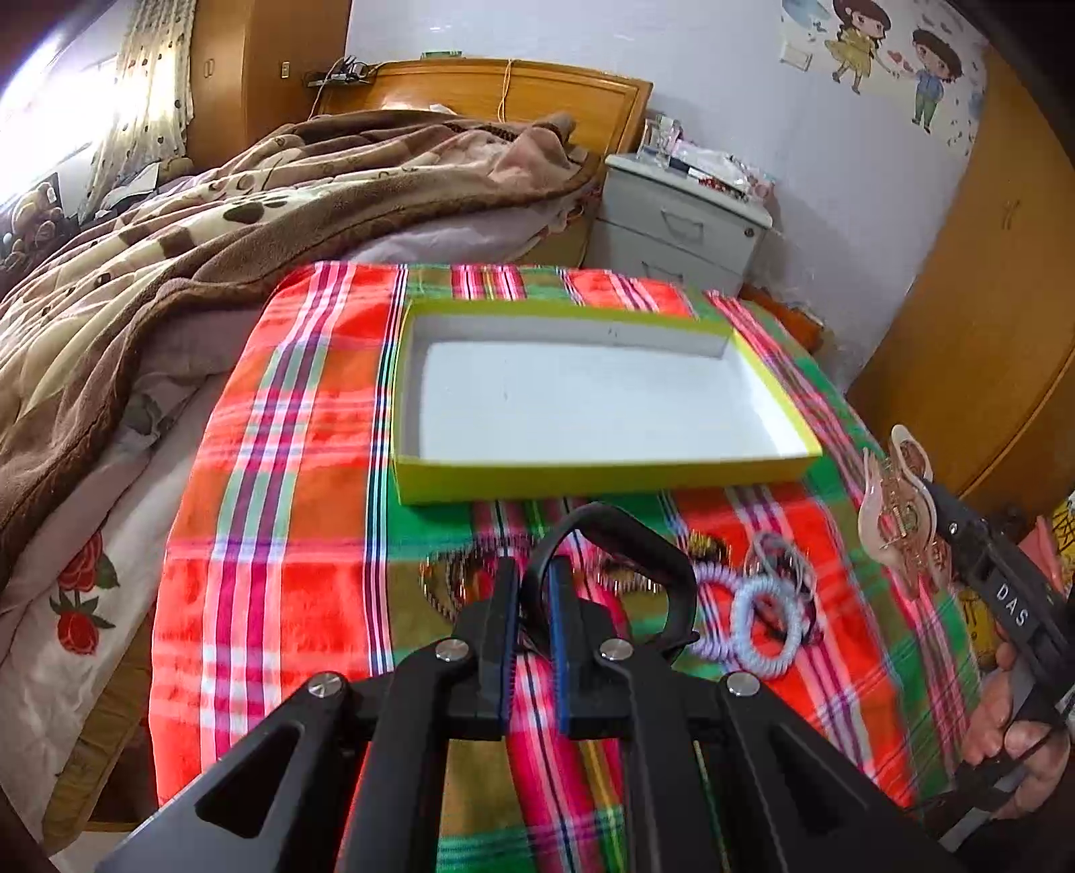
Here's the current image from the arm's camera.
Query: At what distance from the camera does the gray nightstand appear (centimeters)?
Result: 80.8 centimeters
